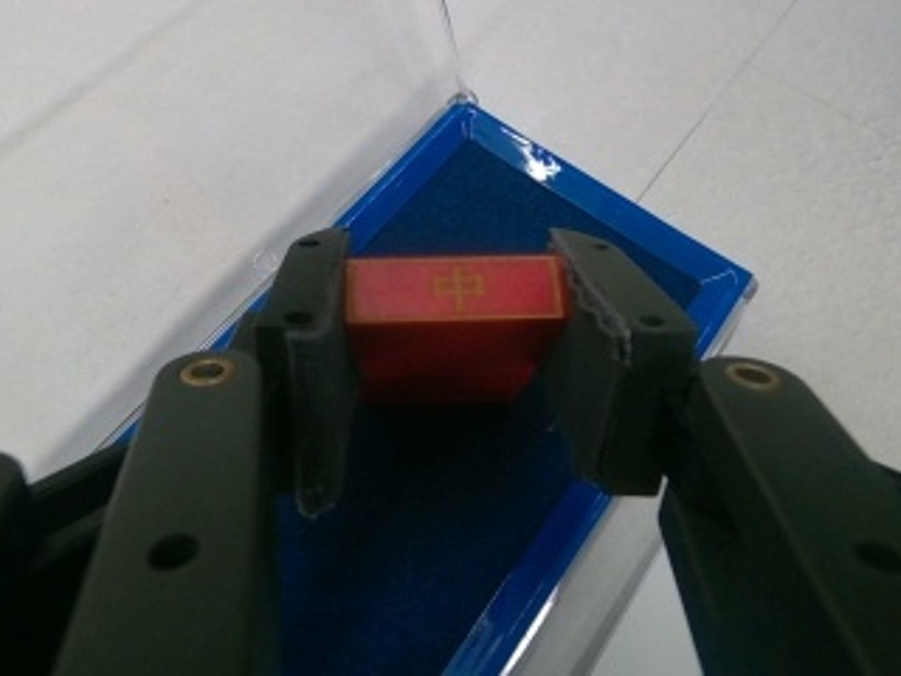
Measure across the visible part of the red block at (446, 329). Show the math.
Real span ~ 2.9 cm
Edge pixels: (350, 329), (561, 329)
Apparent span = 561 - 350 = 211 px
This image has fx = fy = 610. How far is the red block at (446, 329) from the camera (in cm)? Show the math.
Depth = focal length * real span / apparent span = 610 * 2.9 / 211 = 8.4 cm
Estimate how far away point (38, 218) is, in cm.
15.8
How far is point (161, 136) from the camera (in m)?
0.169
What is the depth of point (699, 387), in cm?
7.0
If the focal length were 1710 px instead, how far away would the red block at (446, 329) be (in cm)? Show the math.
Depth = focal length * real span / apparent span = 1710 * 2.9 / 211 = 23.5 cm
